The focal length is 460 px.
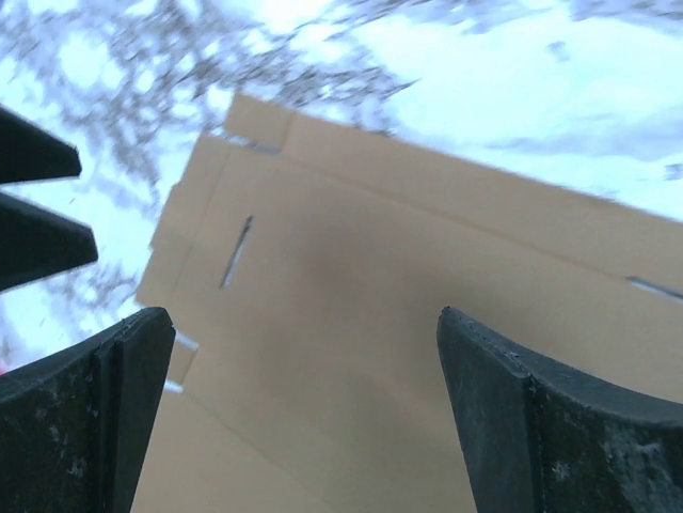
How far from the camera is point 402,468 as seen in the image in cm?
22.5

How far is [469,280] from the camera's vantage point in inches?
9.01

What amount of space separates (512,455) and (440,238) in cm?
15.5

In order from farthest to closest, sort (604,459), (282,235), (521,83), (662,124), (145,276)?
(145,276) → (282,235) → (521,83) → (662,124) → (604,459)

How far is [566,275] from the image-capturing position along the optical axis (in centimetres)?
21.2

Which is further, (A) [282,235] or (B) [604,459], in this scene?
(A) [282,235]

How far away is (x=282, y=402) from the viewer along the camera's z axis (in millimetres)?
259

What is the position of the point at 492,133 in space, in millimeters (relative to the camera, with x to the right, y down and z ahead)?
(76, -62, 238)

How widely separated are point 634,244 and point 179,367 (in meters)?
0.260

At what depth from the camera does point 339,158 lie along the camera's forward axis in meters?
0.273

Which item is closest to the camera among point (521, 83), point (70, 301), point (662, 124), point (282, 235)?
point (662, 124)

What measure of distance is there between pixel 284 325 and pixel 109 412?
0.166 metres

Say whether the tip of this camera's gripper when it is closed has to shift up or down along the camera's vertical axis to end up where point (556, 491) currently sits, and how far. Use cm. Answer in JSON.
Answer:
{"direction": "down", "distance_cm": 1.8}

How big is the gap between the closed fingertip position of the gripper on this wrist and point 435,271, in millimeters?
107

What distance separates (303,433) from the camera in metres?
0.250

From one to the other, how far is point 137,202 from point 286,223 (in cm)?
13.7

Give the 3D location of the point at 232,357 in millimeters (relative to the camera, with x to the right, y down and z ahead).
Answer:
(-67, 61, 279)

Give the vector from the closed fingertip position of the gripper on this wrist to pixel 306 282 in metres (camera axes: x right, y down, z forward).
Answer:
(-0.008, -0.005, 0.118)

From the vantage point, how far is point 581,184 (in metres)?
0.216

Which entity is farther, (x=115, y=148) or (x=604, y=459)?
(x=115, y=148)

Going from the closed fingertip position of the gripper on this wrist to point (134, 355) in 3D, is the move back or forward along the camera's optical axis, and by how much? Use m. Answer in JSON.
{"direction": "back", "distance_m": 0.032}

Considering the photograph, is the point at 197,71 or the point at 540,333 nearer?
the point at 540,333

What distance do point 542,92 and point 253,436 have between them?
239 mm

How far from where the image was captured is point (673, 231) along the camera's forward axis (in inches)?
7.79

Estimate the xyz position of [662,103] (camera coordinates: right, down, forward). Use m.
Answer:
(0.141, -0.067, 0.209)

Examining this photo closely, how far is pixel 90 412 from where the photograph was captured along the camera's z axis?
0.094 m

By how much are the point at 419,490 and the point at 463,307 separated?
0.293ft
